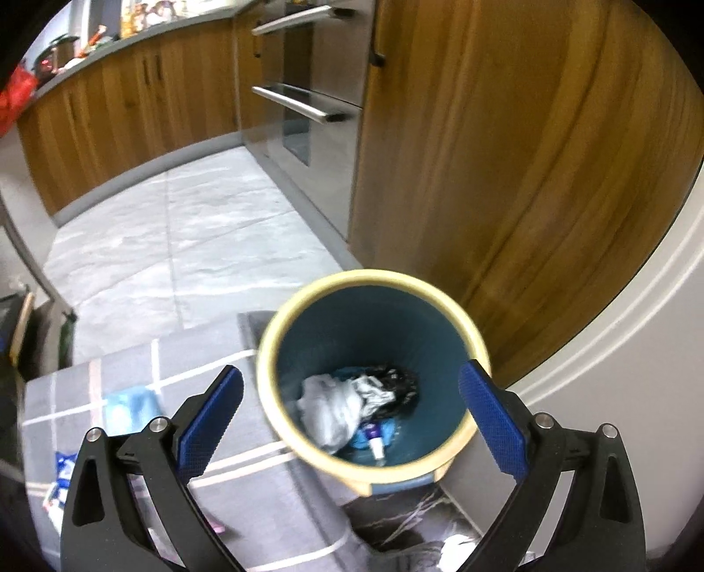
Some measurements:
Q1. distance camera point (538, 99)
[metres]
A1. 0.156 metres.

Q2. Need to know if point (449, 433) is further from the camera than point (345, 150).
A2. Nope.

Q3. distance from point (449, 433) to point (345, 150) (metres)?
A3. 0.487 metres.

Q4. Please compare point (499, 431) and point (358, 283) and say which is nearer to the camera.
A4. Point (499, 431).

